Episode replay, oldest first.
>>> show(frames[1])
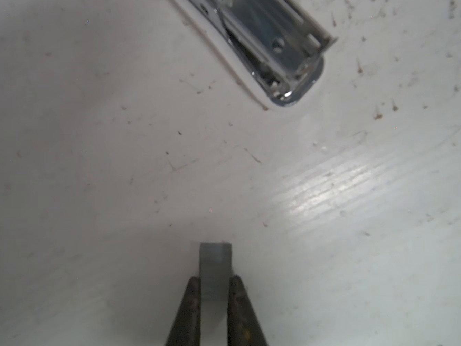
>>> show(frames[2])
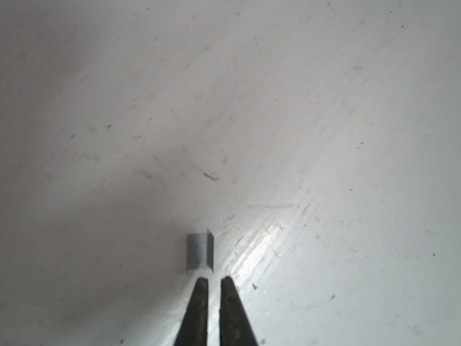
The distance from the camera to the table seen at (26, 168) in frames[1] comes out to 4 inches.
